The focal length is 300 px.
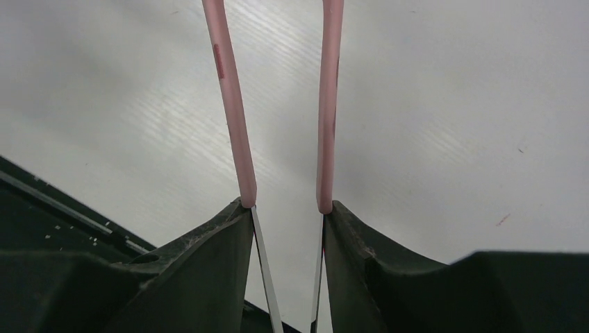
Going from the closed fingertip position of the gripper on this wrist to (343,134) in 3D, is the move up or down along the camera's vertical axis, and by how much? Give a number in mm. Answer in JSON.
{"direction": "up", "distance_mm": 45}

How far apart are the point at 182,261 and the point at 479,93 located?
27.6 cm

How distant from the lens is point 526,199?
10.84 inches

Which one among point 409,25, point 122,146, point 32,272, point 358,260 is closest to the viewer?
point 32,272

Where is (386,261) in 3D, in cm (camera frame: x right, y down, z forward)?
(2.1, 2.2, 6.8)

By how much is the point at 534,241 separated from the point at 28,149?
0.48m

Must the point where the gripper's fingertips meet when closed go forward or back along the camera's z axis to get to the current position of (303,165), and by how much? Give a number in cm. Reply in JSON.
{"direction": "forward", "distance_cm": 12.1}

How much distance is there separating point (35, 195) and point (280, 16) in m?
0.28

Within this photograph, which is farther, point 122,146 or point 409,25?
point 122,146

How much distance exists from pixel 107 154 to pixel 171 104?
77 mm

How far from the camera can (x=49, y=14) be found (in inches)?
9.56

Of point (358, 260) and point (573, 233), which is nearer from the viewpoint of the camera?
point (358, 260)

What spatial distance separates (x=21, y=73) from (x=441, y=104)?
0.36 metres

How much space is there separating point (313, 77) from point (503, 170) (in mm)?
192

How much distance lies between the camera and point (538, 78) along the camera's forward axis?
0.25 metres

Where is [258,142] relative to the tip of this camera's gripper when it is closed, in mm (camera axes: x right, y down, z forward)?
(-27, -38, 116)

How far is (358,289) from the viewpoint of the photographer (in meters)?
0.07

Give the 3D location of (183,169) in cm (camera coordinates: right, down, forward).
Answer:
(-9.9, 0.4, 27.2)

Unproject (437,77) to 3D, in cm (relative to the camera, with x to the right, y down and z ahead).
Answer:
(12.3, -7.4, 25.2)

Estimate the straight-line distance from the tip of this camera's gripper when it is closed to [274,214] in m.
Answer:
0.14

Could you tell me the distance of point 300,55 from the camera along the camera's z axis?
249 mm

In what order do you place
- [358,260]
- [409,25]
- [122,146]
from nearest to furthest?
[358,260] → [409,25] → [122,146]

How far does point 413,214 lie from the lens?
0.28 m

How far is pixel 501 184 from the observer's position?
0.27 m

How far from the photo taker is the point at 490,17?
0.24 metres

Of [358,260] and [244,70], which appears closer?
[358,260]

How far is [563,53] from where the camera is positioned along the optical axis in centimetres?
24.6
